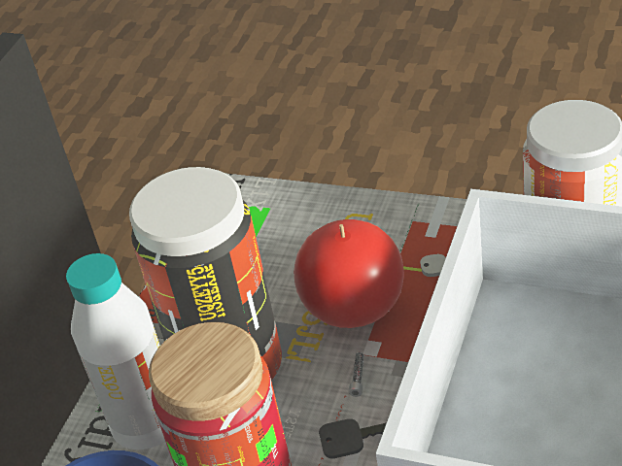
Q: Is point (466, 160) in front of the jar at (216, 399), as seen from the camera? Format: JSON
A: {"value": false}
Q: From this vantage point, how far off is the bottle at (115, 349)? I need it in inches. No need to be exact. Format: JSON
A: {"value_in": 27}
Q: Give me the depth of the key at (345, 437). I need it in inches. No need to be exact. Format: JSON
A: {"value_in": 29}
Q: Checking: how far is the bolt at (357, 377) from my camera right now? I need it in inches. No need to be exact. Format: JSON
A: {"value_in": 30}
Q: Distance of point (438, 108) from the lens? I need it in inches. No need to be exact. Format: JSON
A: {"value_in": 95}
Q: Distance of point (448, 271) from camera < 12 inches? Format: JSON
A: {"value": false}
